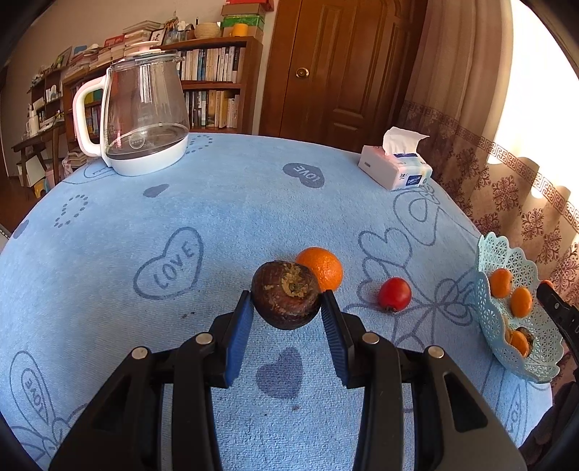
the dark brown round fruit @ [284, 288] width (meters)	0.036
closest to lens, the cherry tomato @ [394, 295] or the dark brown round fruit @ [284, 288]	dark brown round fruit
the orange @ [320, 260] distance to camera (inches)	6.3
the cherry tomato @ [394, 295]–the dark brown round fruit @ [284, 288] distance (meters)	0.104
